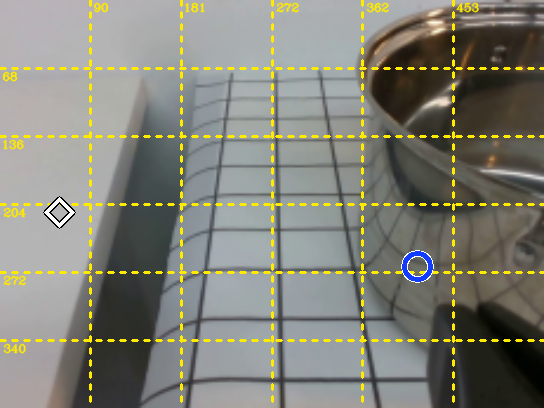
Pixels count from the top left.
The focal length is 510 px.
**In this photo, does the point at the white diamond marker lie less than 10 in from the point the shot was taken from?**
Nope.

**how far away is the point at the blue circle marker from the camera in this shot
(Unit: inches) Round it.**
11

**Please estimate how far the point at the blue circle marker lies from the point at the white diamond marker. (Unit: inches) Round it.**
11

